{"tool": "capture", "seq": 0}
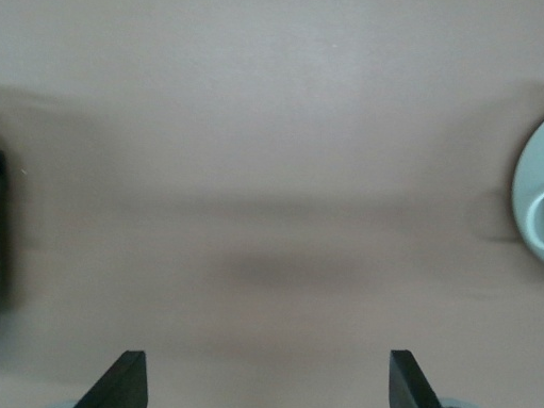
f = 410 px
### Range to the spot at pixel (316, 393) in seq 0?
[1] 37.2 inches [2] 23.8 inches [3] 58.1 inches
[2]

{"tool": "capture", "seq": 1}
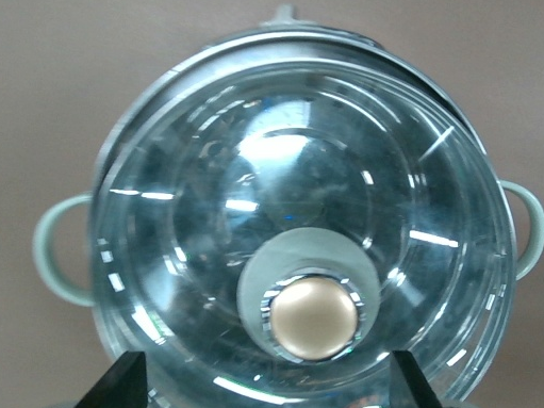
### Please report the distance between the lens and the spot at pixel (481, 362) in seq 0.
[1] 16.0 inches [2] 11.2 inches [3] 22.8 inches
[3]

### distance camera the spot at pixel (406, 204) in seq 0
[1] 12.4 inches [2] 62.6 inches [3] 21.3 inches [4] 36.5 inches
[3]

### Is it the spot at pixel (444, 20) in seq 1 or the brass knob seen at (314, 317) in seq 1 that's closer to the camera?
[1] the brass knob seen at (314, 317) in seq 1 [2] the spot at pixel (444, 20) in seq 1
[1]

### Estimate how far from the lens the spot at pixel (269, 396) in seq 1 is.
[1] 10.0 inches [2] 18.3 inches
[1]

